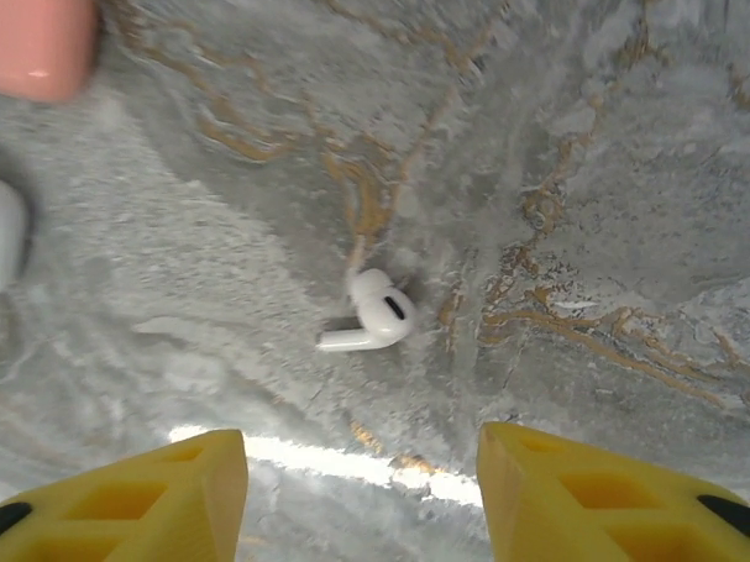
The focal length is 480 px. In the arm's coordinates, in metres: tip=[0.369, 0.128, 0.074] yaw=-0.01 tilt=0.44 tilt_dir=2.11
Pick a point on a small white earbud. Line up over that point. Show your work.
Small white earbud: pixel (386, 309)
Going straight down, the gripper lands at: (405, 366)
Gap right in the picture ≈ -0.003 m
Gap up in the picture ≈ 0.020 m
Picture right, in the arm's axes = (cos(yaw), sin(yaw)) = (cos(-0.01), sin(-0.01)) = (1.000, -0.010)
Picture up, in the arm's axes = (-sin(yaw), cos(yaw)) = (0.010, 1.000)
Move = gap right × picture right + gap up × picture up = -0.003 × (1.000, -0.010) + 0.020 × (0.010, 1.000) = (-0.003, 0.020) m
Target = tip + move = (0.369, 0.128) + (-0.003, 0.020) = (0.366, 0.148) m
Distance to move = √((-0.003)² + 0.020²) = 0.02022 m
Lined up already (within 0.02 m)? 0.02022 ≥ 0.02, so no
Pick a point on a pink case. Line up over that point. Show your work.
Pink case: pixel (26, 19)
Going straight down, the gripper lands at: (405, 366)
Gap right in the picture ≈ -0.109 m
Gap up in the picture ≈ 0.105 m
Picture right, in the arm's axes = (cos(yaw), sin(yaw)) = (cos(-0.01), sin(-0.01)) = (1.000, -0.010)
Picture up, in the arm's axes = (-sin(yaw), cos(yaw)) = (0.010, 1.000)
Move = gap right × picture right + gap up × picture up = -0.109 × (1.000, -0.010) + 0.105 × (0.010, 1.000) = (-0.108, 0.106) m
Target = tip + move = (0.369, 0.128) + (-0.108, 0.106) = (0.261, 0.234) m
Distance to move = √((-0.108)² + 0.106²) = 0.151 m
Lined up already (within 0.02 m)? 0.151 ≥ 0.02, so no
